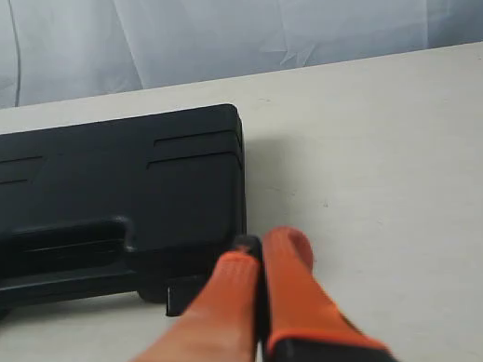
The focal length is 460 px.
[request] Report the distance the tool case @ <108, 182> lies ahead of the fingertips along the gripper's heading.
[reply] 258 mm.
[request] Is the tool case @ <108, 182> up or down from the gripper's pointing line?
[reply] Down.
